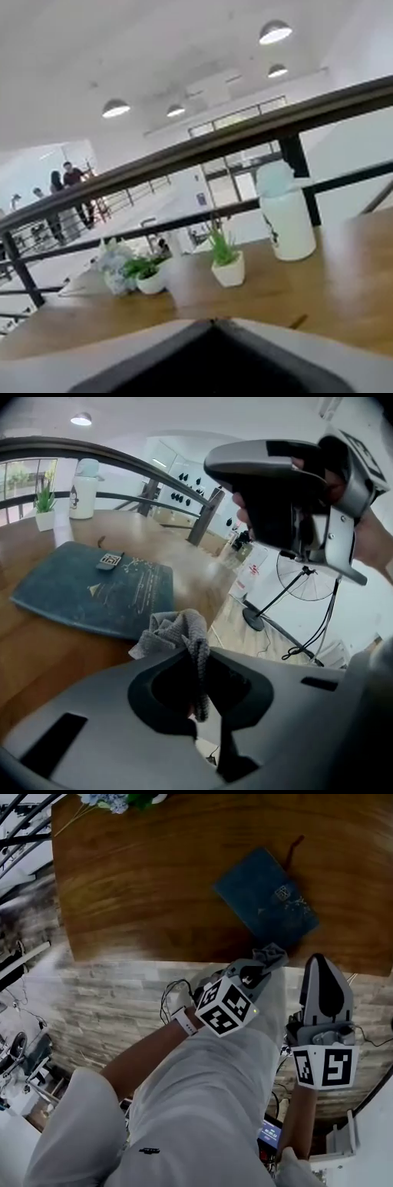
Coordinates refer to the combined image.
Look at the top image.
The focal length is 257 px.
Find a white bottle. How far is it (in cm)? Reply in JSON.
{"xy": [284, 216], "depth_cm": 44.1}
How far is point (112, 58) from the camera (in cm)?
431.7
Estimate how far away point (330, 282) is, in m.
0.363
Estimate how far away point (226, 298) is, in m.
0.422
